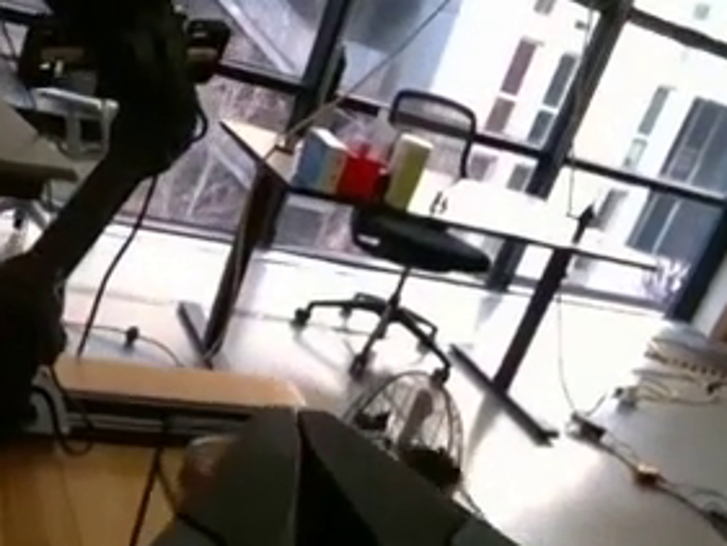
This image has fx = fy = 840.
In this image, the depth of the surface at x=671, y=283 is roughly 5.74 m.
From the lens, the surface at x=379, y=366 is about 3.53 m away.
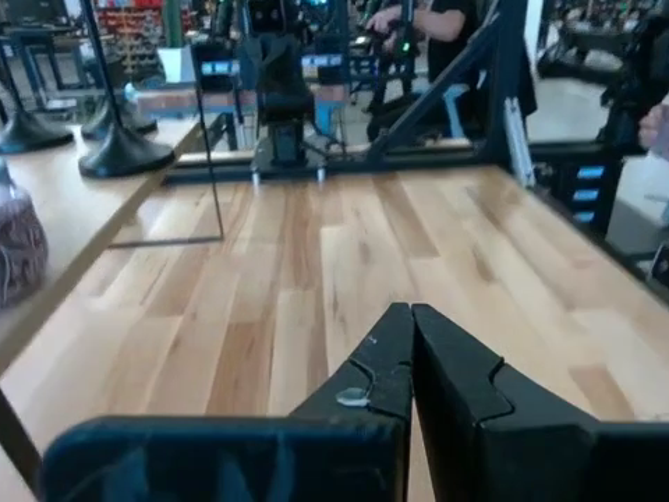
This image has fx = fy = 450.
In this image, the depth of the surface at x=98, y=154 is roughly 0.36 m.
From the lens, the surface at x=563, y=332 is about 0.38 m away.
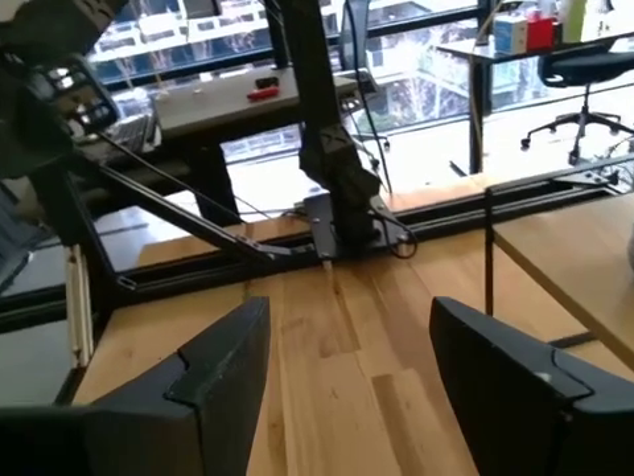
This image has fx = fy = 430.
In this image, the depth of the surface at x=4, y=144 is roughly 0.31 m.
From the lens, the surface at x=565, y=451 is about 0.06 m away.
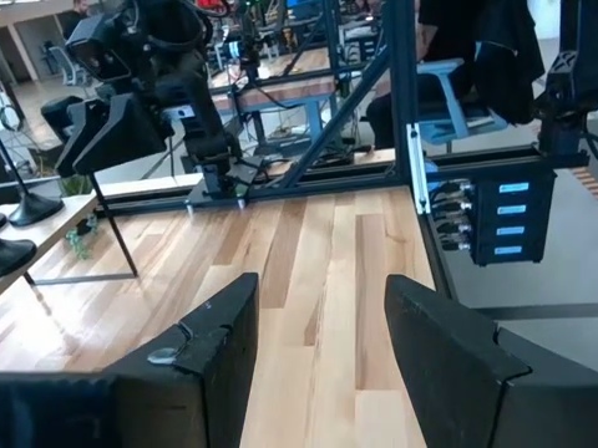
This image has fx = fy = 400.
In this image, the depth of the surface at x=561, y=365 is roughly 0.06 m.
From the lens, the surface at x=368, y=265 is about 0.57 m away.
